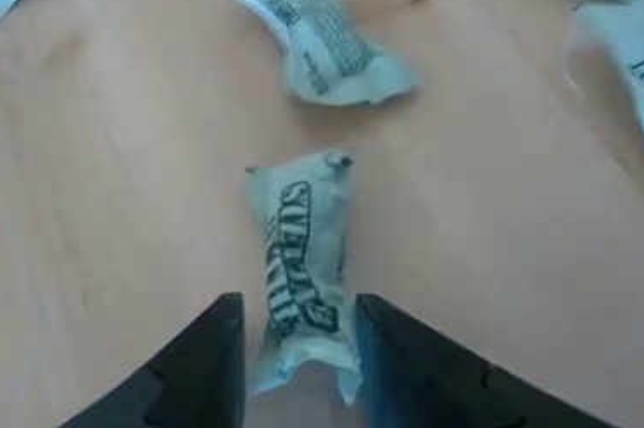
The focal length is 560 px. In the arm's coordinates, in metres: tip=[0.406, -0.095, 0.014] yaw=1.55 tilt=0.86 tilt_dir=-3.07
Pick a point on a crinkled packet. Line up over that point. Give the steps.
Crinkled packet: at (342, 71)
Going straight down, the gripper lands at: (301, 318)
Error right in the image ≈ 0.013 m
Error up in the image ≈ 0.055 m
Image right, in the arm's axes = (cos(yaw), sin(yaw)) = (cos(1.55), sin(1.55)) = (0.021, 1.000)
Image up, in the arm's axes = (-sin(yaw), cos(yaw)) = (-1.000, 0.021)
Move = error right × image right + error up × image up = 0.013 × (0.021, 1.000) + 0.055 × (-1.000, 0.021) = (-0.055, 0.014) m
Target = tip + move = (0.406, -0.095) + (-0.055, 0.014) = (0.351, -0.081) m
Distance to move = √((-0.055)² + 0.014²) = 0.057 m
Lined up already (within 0.02 m)? 0.057 ≥ 0.02, so no
